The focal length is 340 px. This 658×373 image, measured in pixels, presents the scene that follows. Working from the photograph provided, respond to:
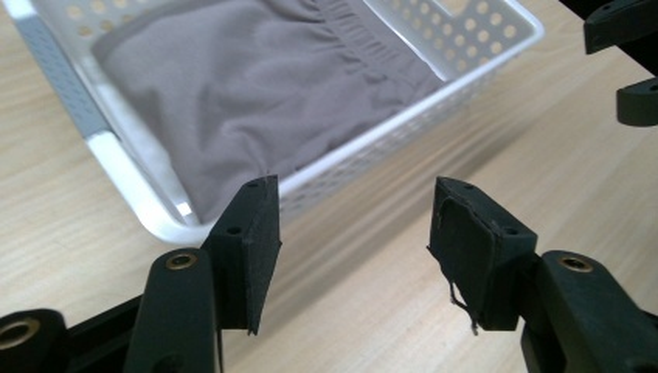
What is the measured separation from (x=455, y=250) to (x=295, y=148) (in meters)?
0.164

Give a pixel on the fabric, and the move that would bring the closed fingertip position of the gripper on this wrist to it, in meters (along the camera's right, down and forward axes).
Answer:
(256, 86), offset (-0.062, -0.081, 0.132)

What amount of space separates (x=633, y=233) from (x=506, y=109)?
0.149 metres

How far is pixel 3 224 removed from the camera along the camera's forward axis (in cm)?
19.3

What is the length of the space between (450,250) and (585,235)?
10.00 inches

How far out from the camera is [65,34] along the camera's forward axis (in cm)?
23.0

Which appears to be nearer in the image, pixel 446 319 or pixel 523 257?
pixel 523 257

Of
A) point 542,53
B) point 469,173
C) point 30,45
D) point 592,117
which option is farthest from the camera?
point 542,53

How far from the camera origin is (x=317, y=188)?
0.200m

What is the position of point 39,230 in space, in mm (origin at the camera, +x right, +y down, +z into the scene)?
(-169, 26, 195)

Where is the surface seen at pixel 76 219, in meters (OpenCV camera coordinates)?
(-0.152, 0.020, 0.202)

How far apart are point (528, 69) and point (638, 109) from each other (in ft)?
0.776

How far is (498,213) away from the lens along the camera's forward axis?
3.19 inches

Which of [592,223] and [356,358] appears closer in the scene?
[356,358]

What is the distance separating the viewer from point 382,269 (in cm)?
22.5

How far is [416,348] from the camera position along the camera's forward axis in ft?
0.678

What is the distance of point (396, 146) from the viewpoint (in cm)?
25.8

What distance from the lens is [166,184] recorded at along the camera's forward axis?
223 millimetres
